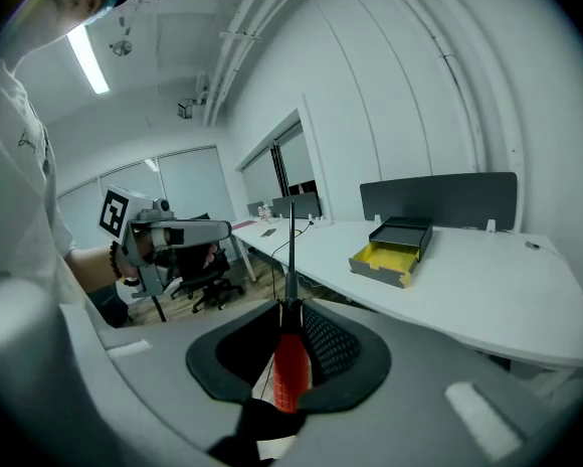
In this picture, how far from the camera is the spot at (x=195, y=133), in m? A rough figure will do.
2.39 metres
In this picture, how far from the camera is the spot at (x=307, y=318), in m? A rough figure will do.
0.10 metres
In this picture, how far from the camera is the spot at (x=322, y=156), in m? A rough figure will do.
1.14 metres
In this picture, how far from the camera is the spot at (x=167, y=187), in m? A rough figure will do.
2.27 metres
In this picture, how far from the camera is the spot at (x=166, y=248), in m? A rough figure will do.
0.17 metres
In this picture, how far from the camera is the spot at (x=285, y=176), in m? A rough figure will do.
1.94 metres
